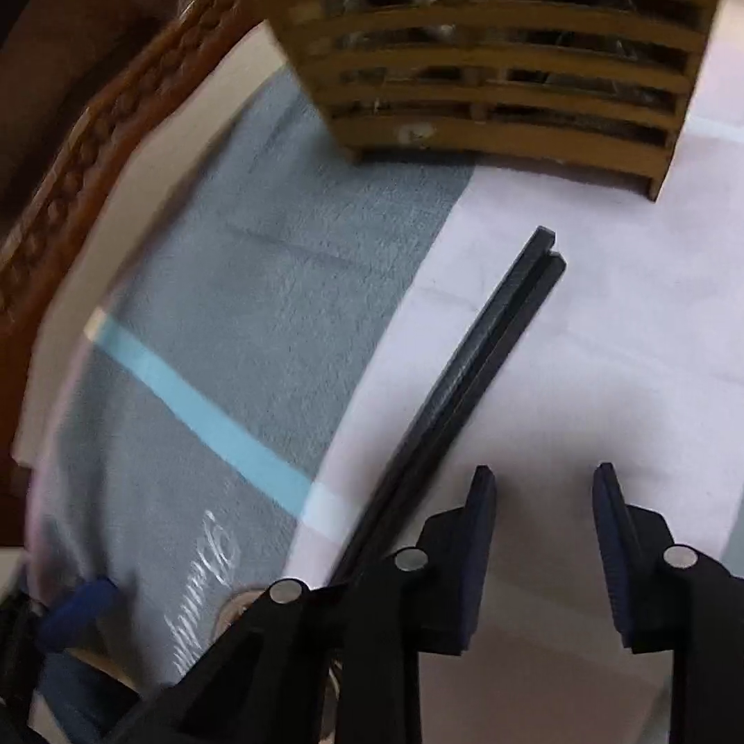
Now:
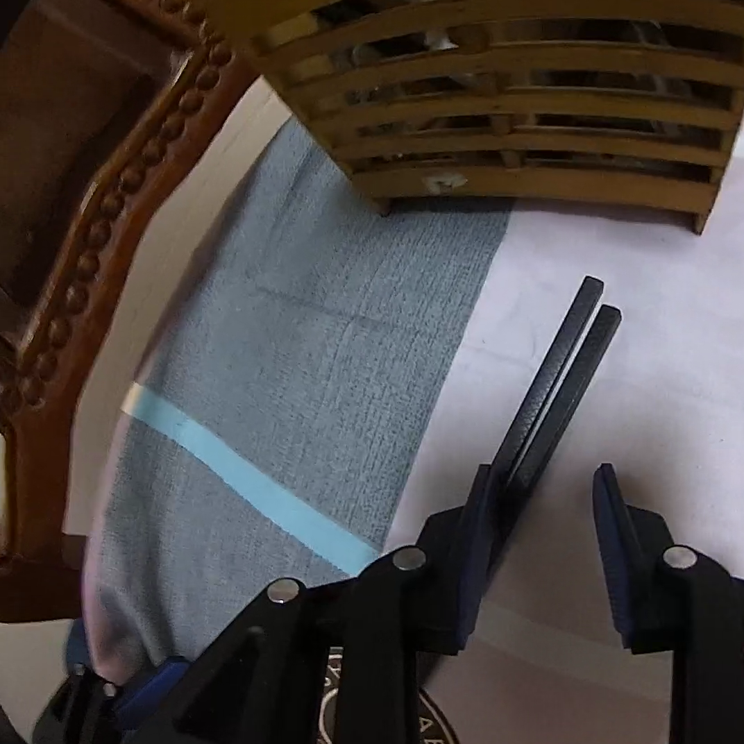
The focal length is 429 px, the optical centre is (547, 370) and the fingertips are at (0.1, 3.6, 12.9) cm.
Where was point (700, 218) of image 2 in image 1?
[654, 184]
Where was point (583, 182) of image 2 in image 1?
[544, 140]
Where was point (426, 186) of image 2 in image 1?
[397, 135]
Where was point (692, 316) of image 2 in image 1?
[639, 276]
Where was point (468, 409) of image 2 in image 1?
[412, 343]
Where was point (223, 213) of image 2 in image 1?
[203, 155]
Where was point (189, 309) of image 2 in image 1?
[159, 245]
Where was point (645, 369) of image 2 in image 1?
[587, 319]
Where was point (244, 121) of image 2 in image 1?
[236, 66]
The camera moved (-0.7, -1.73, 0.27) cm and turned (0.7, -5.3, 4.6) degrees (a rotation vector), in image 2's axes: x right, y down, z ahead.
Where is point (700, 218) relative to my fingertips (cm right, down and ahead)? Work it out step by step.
Same point in image 1: (654, 184)
Lens distortion: too large to triangulate
Depth by eye ≈ 14.3 cm
Right of the camera ≈ 5.6 cm
Down from the camera ≈ -5.6 cm
Offset = (right, down, depth) - fingertips = (5.6, -5.6, 14.3) - (0.1, 3.6, 12.9) = (5.5, -9.2, 1.4) cm
Between the fingers? no
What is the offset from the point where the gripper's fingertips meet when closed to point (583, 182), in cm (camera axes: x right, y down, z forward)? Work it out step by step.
Same point in image 1: (544, 140)
Lens distortion: too large to triangulate
Depth by eye ≈ 13.9 cm
Right of the camera ≈ 1.2 cm
Down from the camera ≈ -6.5 cm
Offset = (right, down, depth) - fingertips = (1.2, -6.5, 13.9) - (0.1, 3.6, 12.9) = (1.1, -10.1, 1.0) cm
Between the fingers? no
